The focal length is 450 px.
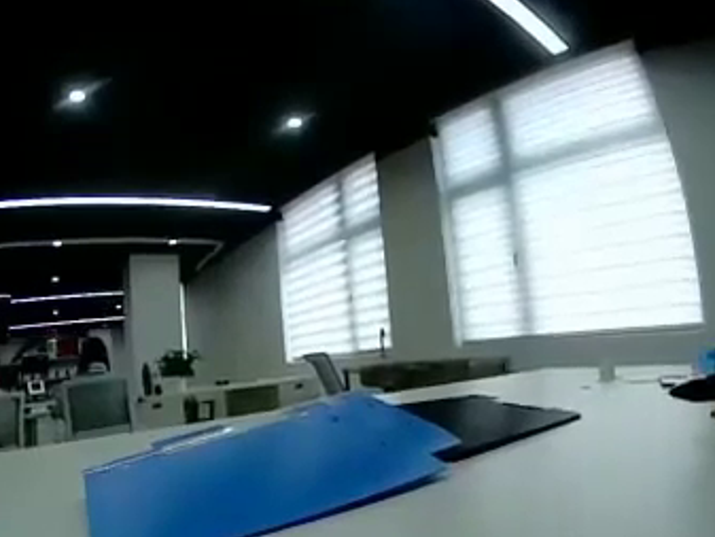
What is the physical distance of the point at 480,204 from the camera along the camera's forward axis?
3.032 meters

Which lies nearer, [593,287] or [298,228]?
[593,287]

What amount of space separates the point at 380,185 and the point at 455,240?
3.056ft

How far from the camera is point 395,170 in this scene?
3.676 m

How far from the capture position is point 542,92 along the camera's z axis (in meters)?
2.659

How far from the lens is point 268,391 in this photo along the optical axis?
3.608m

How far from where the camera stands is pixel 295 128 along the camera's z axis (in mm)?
3703

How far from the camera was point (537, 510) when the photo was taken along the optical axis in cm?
25.7

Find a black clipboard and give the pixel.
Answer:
(491,423)

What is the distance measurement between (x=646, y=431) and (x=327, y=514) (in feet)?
1.322

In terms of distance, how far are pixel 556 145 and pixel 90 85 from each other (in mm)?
3106

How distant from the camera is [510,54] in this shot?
9.150 feet

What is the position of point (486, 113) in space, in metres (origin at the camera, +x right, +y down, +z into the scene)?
(0.892, -1.155, 3.011)

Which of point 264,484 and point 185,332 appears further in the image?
point 185,332

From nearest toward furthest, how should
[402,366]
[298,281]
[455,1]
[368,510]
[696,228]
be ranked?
[368,510], [696,228], [455,1], [402,366], [298,281]

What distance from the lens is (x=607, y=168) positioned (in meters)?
2.308

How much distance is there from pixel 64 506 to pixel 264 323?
4.998m

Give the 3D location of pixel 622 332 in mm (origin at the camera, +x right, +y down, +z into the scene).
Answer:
(1477, 282, 2177)
